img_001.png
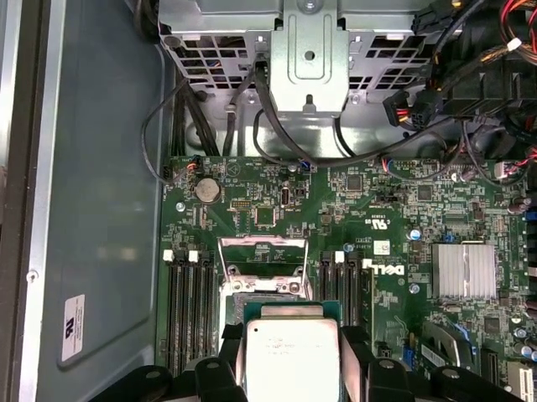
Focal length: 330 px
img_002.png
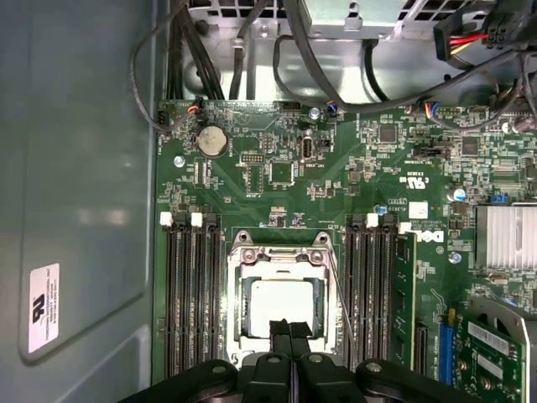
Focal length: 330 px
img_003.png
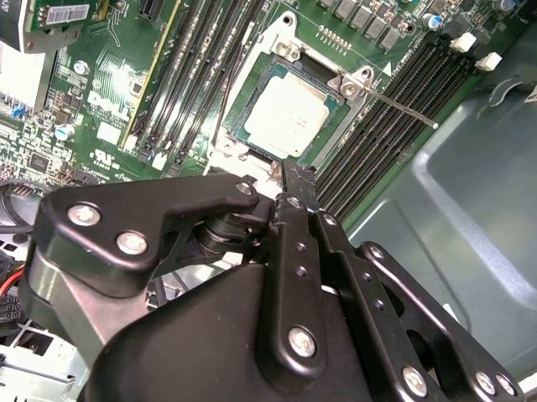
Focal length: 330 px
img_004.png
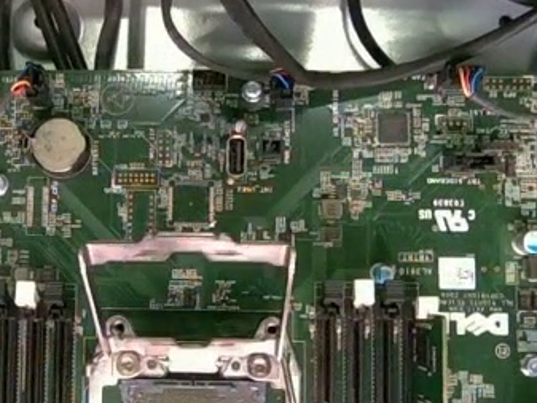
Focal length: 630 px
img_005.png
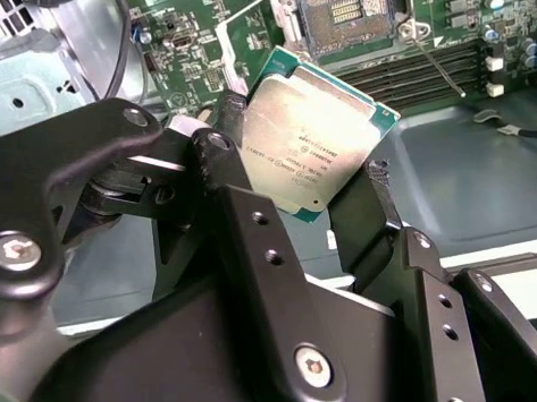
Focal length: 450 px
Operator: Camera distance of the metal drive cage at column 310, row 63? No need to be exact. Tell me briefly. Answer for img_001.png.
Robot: Depth: 20 cm.
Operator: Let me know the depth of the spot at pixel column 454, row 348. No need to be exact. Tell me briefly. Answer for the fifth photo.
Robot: Estimated at 8 cm.
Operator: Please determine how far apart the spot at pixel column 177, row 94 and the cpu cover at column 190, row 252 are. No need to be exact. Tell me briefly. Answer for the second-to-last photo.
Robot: Just about 6 cm.
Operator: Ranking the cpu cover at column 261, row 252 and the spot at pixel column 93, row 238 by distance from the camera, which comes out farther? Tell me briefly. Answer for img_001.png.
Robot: It would be the cpu cover at column 261, row 252.
